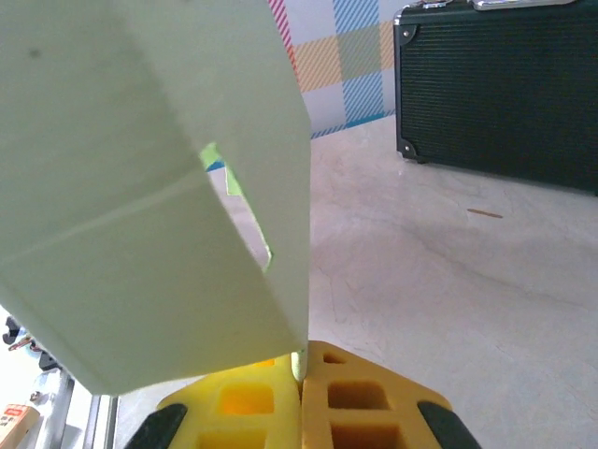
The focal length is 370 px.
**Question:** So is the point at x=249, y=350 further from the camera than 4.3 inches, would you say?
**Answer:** nope

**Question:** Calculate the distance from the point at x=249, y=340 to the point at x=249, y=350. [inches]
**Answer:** ~0.1 inches

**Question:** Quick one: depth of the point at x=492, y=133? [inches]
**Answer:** ~18.0 inches

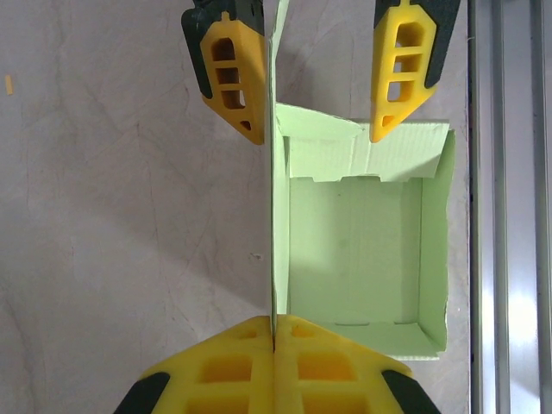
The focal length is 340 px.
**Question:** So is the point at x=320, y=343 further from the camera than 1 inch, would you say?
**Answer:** yep

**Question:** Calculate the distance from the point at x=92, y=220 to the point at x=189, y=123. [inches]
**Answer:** ~4.8 inches

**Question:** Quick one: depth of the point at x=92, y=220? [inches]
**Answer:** ~11.8 inches

